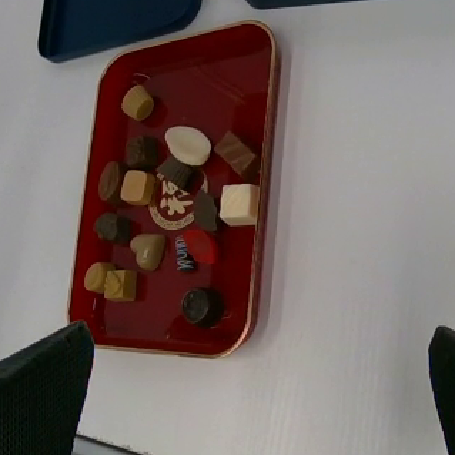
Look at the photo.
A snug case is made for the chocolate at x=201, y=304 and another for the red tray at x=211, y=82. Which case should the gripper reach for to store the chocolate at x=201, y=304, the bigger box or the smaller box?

The smaller box.

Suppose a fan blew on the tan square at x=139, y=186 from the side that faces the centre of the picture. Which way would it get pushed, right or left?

Left.

